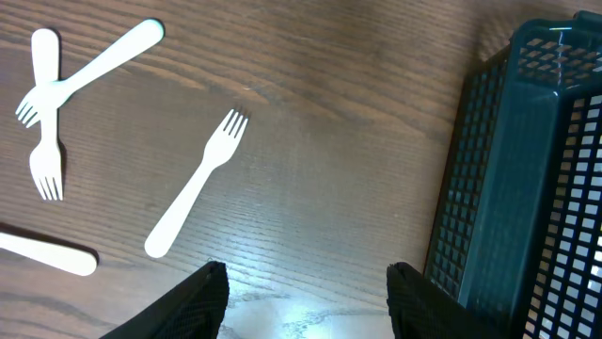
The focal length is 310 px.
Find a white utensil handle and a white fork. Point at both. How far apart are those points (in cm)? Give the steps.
White utensil handle: pixel (164, 234), depth ≈ 29.5 cm
White fork: pixel (222, 144), depth ≈ 29.4 cm
Gap in the image plane ≈ 10.4 cm
Depth gap = 29.5 − 29.4 = 0.1 cm
Straight-line distance = √(gap in the image plane² + depth gap²) = √(10.4² + 0.1²) = 10.4 cm
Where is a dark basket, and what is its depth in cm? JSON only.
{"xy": [514, 258], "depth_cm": 31.0}
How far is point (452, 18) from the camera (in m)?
0.31
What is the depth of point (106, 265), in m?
0.30
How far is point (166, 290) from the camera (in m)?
0.30
